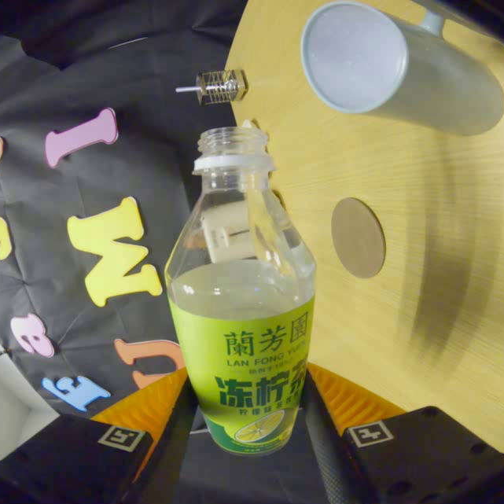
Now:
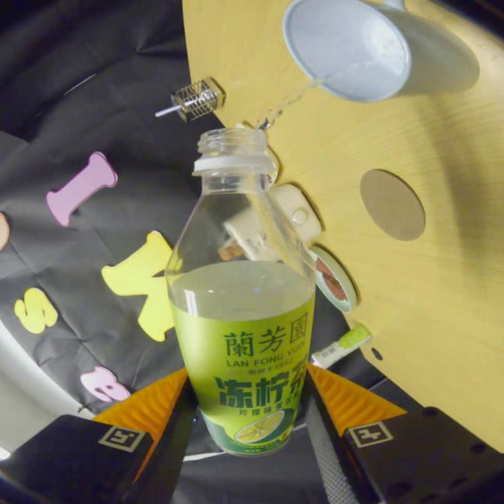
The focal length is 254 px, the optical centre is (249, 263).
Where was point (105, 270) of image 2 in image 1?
[72, 221]
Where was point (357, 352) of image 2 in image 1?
hidden
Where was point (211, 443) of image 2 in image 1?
hidden
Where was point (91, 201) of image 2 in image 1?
[84, 151]
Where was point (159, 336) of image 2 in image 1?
[99, 301]
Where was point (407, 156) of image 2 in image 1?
[388, 192]
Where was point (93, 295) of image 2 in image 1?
[52, 241]
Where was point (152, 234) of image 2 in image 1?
[128, 199]
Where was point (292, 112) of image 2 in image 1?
[298, 121]
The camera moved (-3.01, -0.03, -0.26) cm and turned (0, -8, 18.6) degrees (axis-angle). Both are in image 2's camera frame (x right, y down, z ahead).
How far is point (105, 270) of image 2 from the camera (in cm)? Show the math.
Same point in image 1: (72, 221)
Lens distortion: too large to triangulate
Depth ≈ 75.3 cm
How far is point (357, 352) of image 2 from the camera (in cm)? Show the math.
Same point in image 1: hidden, so can't triangulate
Depth ≈ 83.2 cm
